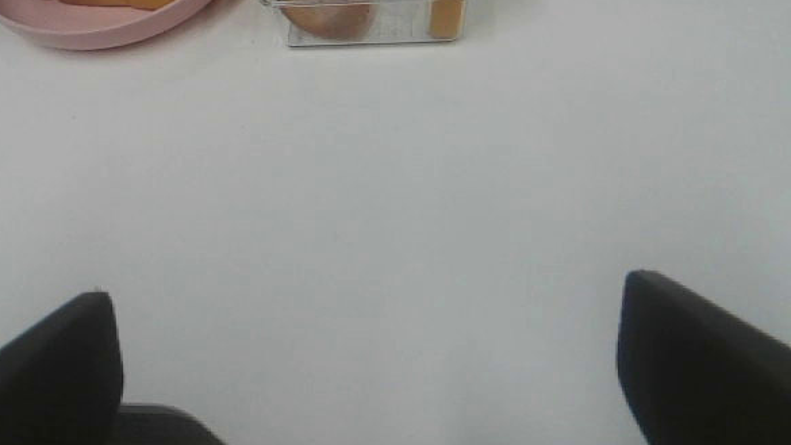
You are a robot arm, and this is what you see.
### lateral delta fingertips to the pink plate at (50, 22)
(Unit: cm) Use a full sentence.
To be in line with the pink plate, the fingertips should slide 21.3 centimetres to the left.

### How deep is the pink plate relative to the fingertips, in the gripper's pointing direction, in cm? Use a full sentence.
In the gripper's forward direction, the gap from the tips to the pink plate measures 39.3 centimetres.

